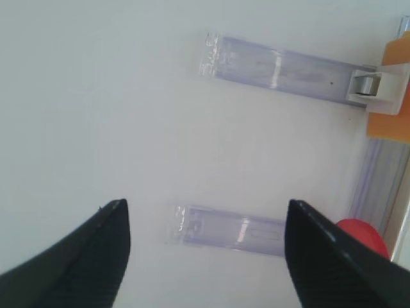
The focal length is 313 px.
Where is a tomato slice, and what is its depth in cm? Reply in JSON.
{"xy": [368, 238], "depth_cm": 23.9}
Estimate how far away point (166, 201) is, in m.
0.285
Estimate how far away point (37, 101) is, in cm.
26.4
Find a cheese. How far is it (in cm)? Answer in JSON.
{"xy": [397, 84], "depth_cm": 23.5}
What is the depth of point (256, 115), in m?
0.281
